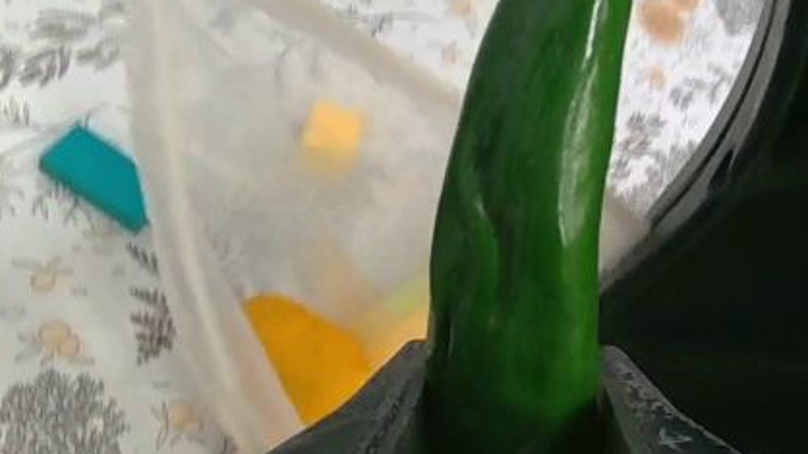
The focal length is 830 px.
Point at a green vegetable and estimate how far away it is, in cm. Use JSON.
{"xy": [513, 366], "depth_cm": 11.4}
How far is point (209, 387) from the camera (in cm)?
35.6
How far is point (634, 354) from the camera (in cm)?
16.3
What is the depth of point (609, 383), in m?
0.119
